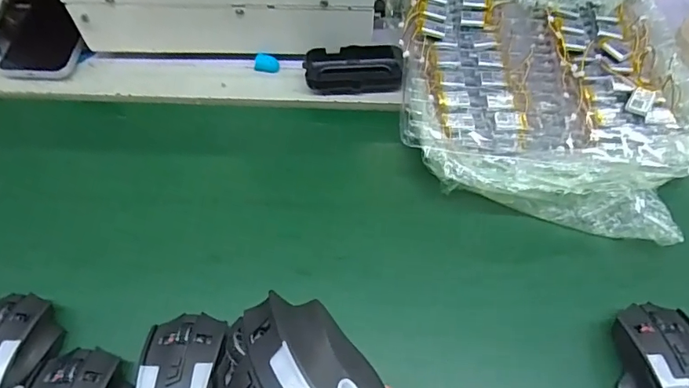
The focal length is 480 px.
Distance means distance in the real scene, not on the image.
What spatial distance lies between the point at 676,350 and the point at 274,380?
1.045ft

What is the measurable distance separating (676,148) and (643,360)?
20.4 cm

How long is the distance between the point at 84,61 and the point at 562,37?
52.3 cm

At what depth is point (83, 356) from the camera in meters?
0.37

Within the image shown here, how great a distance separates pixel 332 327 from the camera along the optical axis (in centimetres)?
23.5

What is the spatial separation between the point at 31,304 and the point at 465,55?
1.531 ft

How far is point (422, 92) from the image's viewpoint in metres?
0.48

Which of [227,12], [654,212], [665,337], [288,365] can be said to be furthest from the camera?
[227,12]

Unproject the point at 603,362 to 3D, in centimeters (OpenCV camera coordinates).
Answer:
(21.3, 13.9, 39.3)

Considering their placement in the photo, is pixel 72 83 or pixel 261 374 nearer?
pixel 261 374

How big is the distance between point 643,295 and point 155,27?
53.9 centimetres

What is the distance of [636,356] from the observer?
0.37m

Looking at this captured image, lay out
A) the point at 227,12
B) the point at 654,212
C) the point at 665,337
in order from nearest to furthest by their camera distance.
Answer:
the point at 665,337
the point at 654,212
the point at 227,12

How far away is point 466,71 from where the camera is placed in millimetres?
498

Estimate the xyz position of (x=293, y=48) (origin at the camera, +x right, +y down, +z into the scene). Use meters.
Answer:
(-0.056, -0.160, 0.532)

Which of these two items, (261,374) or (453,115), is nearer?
(261,374)

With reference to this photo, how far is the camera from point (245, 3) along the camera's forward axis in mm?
493

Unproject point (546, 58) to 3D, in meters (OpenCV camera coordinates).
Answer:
(0.216, -0.145, 0.512)

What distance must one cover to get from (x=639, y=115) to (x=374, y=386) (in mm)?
400

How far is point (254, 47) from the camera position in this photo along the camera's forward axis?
1.761ft

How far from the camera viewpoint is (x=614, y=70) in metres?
0.48

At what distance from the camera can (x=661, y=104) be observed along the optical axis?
0.48 m

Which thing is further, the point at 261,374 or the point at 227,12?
the point at 227,12
